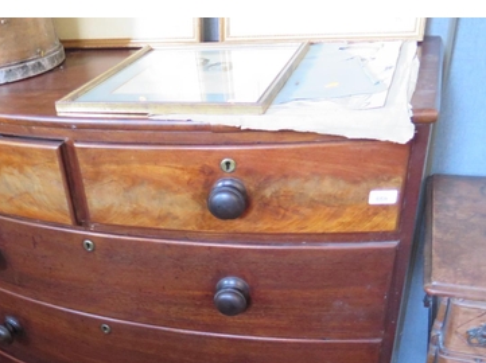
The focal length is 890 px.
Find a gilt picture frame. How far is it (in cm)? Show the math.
Pixel: (190, 81)
Endpoints: (55, 105), (300, 59)
Span in pixels = sqrt((300 - 55)^2 + (105 - 59)^2) = 249 px
Real span: about 41.4 cm
Distance = focal length * real span / span in pixels = 890 * 41.4 / 249 = 148.0 cm
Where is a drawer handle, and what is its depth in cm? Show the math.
Pixel: (228, 199)
Endpoints: (217, 217), (238, 179)
Span in pixels = sqrt((238 - 217)^2 + (217 - 179)^2) = 43 px
Real span: about 6.6 cm
Distance = focal length * real span / span in pixels = 890 * 6.6 / 43 = 136.6 cm
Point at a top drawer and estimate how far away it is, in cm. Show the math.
Pixel: (263, 182)
Endpoints: (85, 184), (403, 187)
Span in pixels = sqrt((403 - 85)^2 + (187 - 184)^2) = 318 px
Real span: about 48.4 cm
Distance = focal length * real span / span in pixels = 890 * 48.4 / 318 = 135.5 cm
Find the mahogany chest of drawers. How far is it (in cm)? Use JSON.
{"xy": [171, 274], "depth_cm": 149.6}
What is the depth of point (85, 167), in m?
1.424
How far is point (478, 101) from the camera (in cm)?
167.6
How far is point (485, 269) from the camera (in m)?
1.464
